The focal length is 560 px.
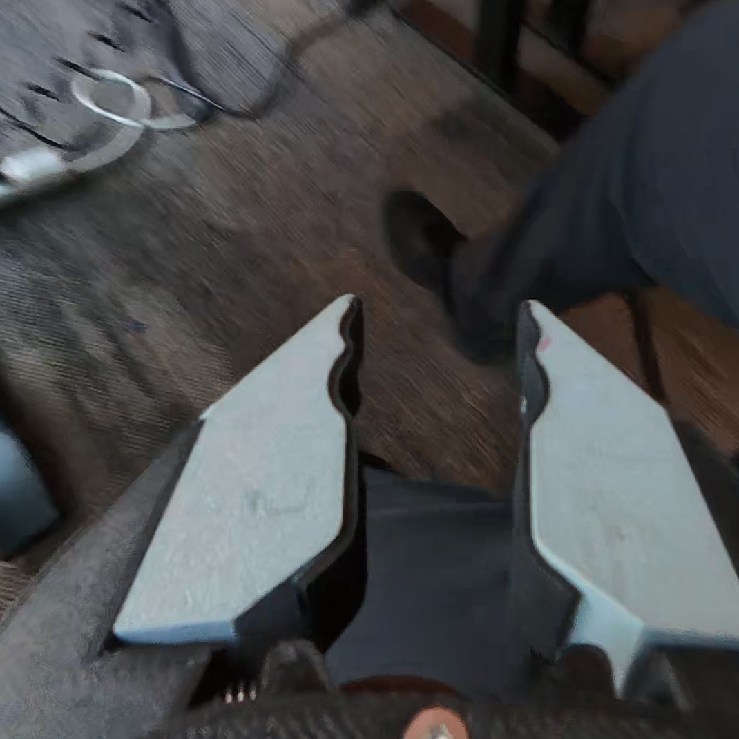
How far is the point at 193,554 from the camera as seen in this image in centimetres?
7.5

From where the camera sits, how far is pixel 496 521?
24.9 cm

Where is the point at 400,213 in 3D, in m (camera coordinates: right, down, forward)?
(0.053, -0.238, 0.852)

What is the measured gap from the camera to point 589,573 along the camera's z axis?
0.217 feet

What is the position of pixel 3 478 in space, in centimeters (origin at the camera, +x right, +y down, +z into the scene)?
(-45.6, 13.9, 77.8)

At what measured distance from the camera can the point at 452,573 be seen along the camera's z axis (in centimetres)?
22.7

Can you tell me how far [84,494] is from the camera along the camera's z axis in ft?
2.597

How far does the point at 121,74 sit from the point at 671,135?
3.867 ft

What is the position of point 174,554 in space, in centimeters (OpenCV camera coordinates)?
(-2.4, 2.4, 7.5)

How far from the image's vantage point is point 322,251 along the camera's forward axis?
0.935 m

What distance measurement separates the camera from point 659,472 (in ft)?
0.258

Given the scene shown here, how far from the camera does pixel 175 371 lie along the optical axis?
0.861m

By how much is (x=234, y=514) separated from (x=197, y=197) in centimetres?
101.8

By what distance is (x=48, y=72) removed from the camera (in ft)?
3.889
